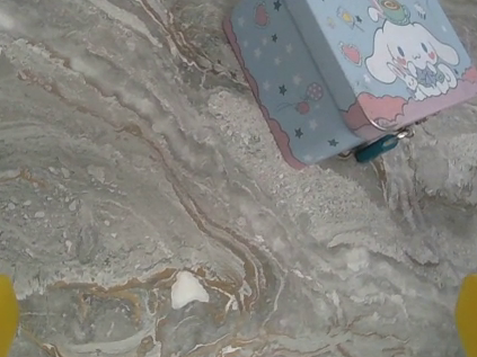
Which way do we move the tiny teal padlock at (378, 148) to line it up with the gripper, right or left in the photo? Answer: left
Express, in the camera's frame, the shift needed to bring the tiny teal padlock at (378, 148) to the location of the light blue cartoon-printed tin at (353, 48): left/right, up/down, forward/back. Answer: left 3.8 cm, then up 6.2 cm, then back 6.8 cm
